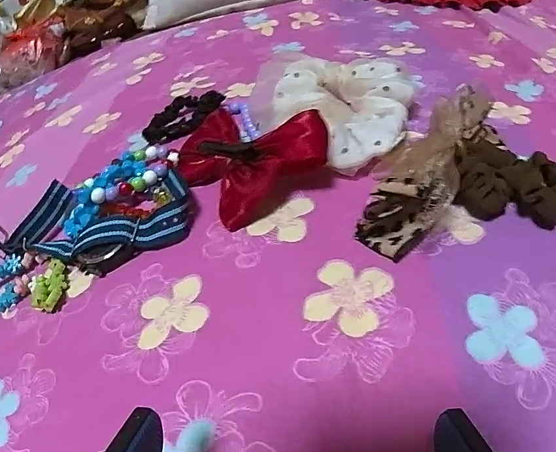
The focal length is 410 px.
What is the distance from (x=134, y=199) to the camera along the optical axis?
0.829ft

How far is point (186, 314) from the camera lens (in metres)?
0.182

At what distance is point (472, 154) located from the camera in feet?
0.664

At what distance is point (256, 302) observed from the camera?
18.0cm

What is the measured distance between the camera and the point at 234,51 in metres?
0.450

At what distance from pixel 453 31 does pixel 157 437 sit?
20.41 inches

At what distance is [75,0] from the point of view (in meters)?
0.784

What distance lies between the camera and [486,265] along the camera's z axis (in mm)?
174

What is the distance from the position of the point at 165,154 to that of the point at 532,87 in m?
0.321

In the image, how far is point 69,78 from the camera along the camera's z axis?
570 millimetres

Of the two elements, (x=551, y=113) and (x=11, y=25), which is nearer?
(x=551, y=113)

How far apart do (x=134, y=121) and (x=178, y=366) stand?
271 millimetres

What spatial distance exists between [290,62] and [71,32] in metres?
0.798

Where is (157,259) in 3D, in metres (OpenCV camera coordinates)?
(-0.065, 0.017, 0.213)

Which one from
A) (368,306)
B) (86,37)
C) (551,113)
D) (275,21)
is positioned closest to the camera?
(368,306)

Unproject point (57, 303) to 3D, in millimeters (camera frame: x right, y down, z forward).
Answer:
(-127, 39, 205)

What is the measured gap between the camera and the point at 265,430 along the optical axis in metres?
0.136

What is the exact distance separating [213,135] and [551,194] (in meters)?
0.204

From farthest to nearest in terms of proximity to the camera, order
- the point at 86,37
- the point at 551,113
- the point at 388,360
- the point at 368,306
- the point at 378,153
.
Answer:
the point at 86,37
the point at 551,113
the point at 378,153
the point at 368,306
the point at 388,360

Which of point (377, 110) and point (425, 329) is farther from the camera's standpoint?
point (377, 110)

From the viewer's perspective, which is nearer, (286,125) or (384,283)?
(384,283)

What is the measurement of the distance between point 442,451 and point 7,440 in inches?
7.62

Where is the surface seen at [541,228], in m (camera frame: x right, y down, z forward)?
(0.140, -0.005, 0.185)
